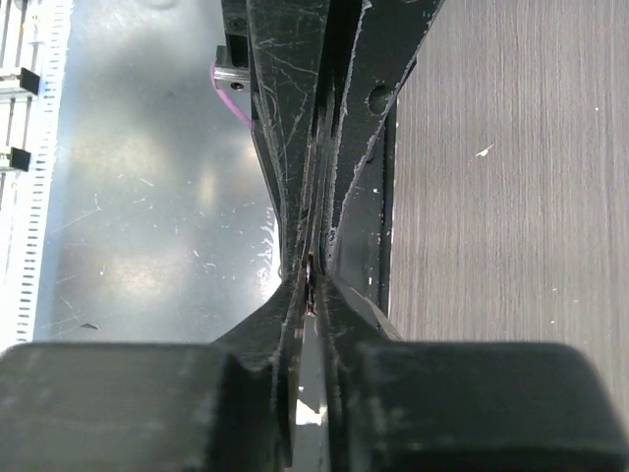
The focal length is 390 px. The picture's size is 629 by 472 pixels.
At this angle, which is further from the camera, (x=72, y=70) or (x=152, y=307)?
(x=72, y=70)

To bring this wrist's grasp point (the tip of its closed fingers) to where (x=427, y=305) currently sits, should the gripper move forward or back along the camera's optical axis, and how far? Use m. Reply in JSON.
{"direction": "forward", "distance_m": 0.280}

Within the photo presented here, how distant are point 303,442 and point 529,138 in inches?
16.84

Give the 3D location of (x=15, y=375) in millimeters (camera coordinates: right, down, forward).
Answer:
(-26, 12, 33)

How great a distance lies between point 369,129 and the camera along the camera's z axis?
0.12 m

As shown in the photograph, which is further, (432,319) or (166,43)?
(166,43)

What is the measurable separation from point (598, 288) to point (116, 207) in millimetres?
583

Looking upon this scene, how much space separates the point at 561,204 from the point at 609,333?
0.14 meters

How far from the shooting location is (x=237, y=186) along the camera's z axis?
1.588ft

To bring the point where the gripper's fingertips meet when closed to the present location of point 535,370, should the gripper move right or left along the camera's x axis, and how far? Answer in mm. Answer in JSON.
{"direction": "right", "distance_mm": 22}

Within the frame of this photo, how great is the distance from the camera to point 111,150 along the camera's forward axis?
52.5 cm

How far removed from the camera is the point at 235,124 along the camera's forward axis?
0.49 m

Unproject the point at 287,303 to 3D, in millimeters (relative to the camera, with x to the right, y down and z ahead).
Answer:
(-9, 21, 122)

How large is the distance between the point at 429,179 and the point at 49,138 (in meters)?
0.53

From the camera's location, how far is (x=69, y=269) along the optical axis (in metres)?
0.52

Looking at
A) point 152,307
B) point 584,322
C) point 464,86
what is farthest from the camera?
point 152,307

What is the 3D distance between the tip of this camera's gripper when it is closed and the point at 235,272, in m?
0.34

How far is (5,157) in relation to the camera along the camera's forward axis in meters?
0.53

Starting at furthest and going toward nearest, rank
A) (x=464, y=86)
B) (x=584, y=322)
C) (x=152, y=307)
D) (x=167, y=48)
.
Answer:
(x=167, y=48) → (x=152, y=307) → (x=464, y=86) → (x=584, y=322)

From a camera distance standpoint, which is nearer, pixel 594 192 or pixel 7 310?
pixel 594 192

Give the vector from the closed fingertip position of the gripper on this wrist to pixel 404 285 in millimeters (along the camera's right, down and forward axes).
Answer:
(103, 39, 287)

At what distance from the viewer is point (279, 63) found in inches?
4.21

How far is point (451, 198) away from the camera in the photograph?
436 millimetres

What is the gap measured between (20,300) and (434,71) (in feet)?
2.06

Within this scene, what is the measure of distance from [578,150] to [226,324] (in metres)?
0.46

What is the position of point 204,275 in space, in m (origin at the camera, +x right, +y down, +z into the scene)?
(-0.138, 0.050, 0.480)

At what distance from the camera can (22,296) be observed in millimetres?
531
